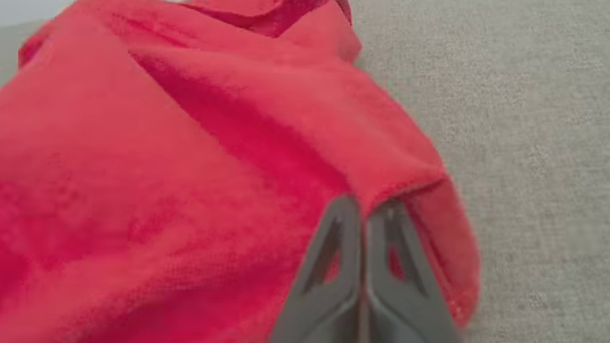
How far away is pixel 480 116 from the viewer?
0.234 metres

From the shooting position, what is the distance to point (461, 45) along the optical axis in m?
0.283

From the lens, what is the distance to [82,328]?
0.462 ft

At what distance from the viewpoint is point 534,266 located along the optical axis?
0.173m

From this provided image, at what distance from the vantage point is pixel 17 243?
0.156 m

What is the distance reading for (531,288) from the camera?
0.549 ft

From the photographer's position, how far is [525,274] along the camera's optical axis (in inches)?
6.76

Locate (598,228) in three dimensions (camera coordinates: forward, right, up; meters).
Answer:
(0.179, 0.101, -0.019)

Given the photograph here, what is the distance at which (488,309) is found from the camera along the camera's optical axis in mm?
166

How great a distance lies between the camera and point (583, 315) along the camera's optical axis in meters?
0.157

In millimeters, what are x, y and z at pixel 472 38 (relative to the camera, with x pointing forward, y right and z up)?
(287, 89, 71)
